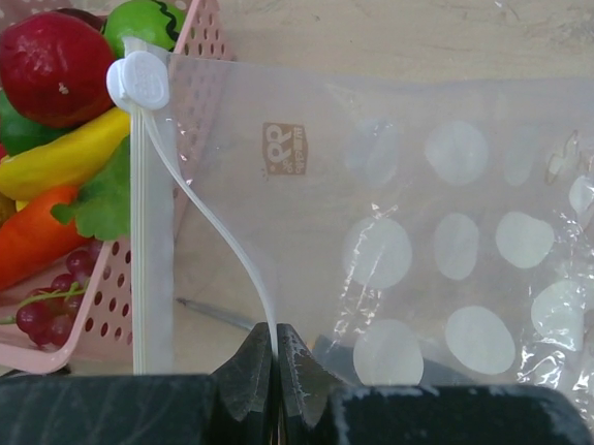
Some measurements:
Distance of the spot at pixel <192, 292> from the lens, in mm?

312 mm

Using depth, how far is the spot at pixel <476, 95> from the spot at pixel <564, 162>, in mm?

76 mm

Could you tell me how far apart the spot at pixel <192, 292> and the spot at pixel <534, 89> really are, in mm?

280 mm

